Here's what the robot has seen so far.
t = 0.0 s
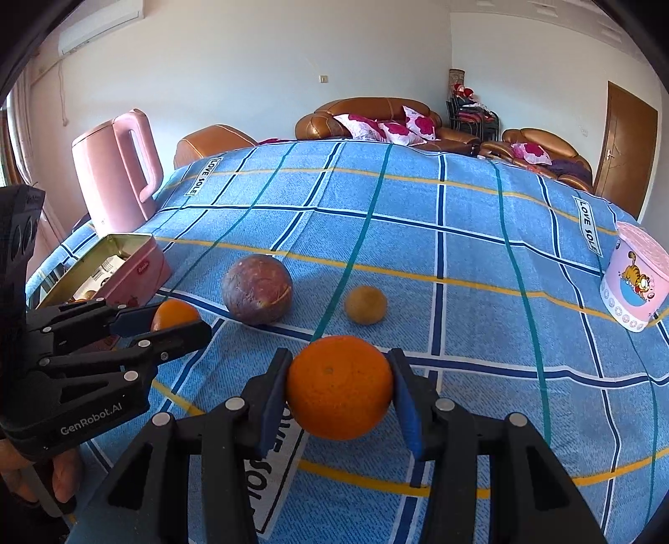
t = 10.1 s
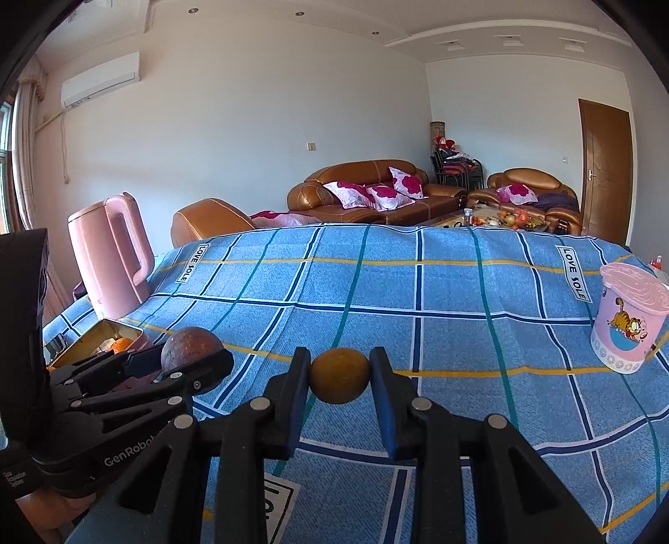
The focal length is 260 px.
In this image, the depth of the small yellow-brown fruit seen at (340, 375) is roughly 10.6 cm.
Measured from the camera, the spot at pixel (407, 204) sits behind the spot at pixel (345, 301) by 218.6 cm.
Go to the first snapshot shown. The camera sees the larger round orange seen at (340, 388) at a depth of 9.1 cm.
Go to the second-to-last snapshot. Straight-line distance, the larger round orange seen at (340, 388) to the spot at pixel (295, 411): 2.3 cm.
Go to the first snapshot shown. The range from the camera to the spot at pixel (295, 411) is 9.6 cm.
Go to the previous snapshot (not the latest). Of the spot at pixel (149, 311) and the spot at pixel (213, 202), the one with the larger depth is the spot at pixel (213, 202).
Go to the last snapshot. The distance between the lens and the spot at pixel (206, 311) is 32.2 cm.
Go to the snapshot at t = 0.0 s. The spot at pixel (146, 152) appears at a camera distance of 28.3 cm.
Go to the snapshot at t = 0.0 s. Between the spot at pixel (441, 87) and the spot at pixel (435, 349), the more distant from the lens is the spot at pixel (441, 87).
